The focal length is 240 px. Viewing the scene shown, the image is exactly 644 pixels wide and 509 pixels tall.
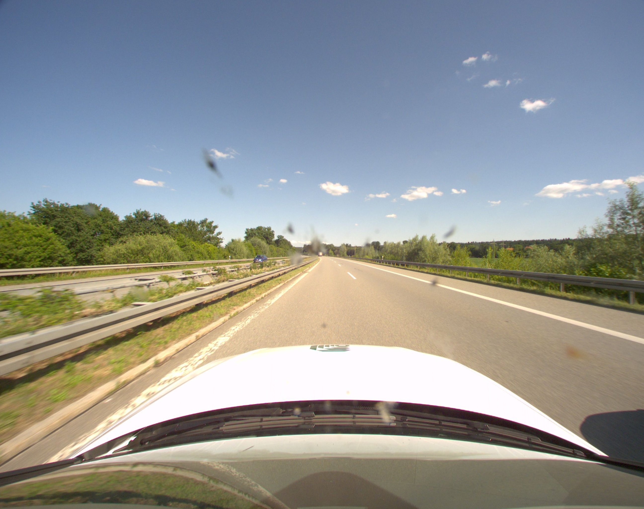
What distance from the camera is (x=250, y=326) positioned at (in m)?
5.23

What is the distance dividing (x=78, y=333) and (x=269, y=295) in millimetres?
6487

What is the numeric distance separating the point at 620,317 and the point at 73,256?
2875 centimetres

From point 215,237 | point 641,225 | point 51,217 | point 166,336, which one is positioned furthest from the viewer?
point 215,237

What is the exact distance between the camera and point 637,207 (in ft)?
35.3

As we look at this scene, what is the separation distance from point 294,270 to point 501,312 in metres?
17.7

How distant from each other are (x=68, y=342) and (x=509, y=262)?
82.7 feet

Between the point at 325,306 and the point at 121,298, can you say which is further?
the point at 325,306

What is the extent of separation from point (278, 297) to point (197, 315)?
11.6 ft

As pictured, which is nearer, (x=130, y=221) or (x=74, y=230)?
(x=74, y=230)

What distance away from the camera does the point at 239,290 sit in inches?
370

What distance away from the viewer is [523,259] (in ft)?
66.5

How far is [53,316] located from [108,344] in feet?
2.60

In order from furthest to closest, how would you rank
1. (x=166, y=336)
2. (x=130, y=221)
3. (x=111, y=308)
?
(x=130, y=221) → (x=166, y=336) → (x=111, y=308)

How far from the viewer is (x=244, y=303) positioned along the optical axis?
24.1ft

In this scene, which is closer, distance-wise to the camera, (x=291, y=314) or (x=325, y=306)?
(x=291, y=314)

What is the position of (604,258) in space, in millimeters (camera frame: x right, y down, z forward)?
(14030, 263, 12170)

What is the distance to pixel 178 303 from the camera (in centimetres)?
483

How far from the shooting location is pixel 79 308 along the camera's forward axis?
3724 millimetres

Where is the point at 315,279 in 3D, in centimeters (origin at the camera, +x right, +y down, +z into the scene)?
(-69, 165, 1503)

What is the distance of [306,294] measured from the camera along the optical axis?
963 cm

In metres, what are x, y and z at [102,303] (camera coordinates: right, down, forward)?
(-3.73, 0.83, 4.01)

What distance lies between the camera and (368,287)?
11.2 meters
